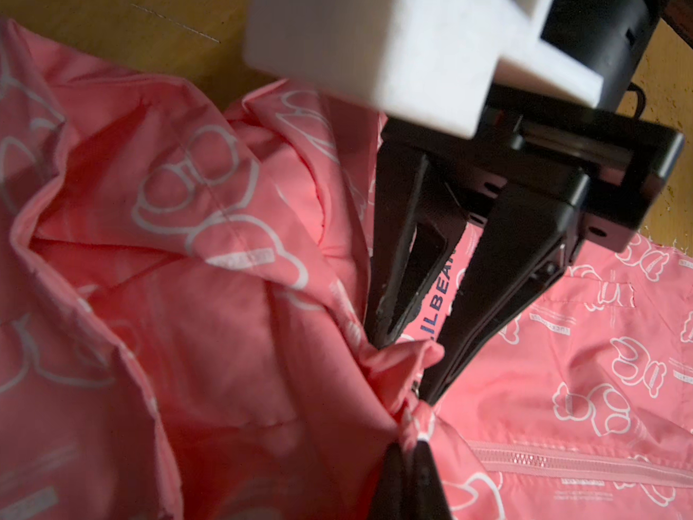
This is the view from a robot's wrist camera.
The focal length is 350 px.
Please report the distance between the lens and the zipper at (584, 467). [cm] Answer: roughly 22.3cm
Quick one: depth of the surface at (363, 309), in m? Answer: roughly 0.145m
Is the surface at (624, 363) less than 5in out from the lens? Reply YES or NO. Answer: NO
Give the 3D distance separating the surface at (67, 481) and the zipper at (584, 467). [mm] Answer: roughly 278mm
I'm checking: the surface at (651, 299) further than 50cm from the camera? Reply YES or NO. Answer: NO
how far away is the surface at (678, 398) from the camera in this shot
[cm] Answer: roughly 27.0cm
